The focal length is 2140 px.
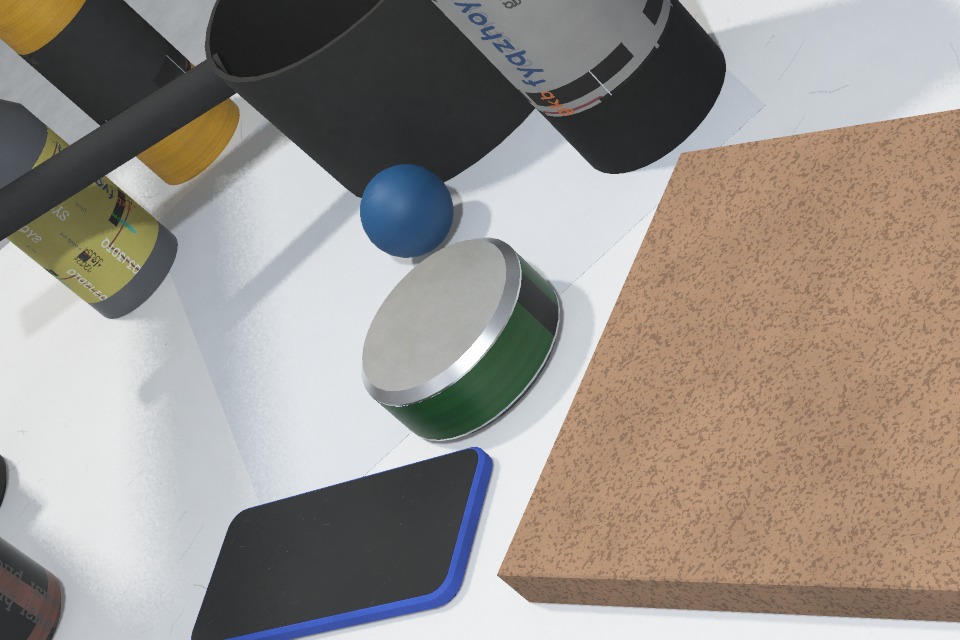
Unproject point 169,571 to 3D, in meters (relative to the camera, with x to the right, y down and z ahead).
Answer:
(-0.140, 0.114, 0.969)

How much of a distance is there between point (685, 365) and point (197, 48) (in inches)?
104.20

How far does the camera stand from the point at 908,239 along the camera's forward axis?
0.747 m

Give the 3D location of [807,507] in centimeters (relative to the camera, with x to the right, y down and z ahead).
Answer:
(10.7, 6.1, 70.0)

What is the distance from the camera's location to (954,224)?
73.6cm

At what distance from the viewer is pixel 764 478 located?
72.2 cm

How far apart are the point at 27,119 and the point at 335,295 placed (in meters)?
0.203

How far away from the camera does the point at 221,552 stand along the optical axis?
36.82 inches

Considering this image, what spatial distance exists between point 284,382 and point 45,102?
2726 mm

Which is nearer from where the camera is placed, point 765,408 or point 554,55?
point 765,408

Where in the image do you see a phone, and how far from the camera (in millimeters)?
(347, 552), 874 millimeters

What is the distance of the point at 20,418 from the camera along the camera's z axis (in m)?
1.159

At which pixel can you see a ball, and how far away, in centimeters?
(406, 211), 95.9 centimeters

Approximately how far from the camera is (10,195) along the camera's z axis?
3.424ft

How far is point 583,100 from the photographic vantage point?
0.893 metres

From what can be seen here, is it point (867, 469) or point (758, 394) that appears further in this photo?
point (758, 394)

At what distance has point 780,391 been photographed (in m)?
0.743

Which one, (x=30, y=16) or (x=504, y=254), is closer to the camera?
(x=504, y=254)

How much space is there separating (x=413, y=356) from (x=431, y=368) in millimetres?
16
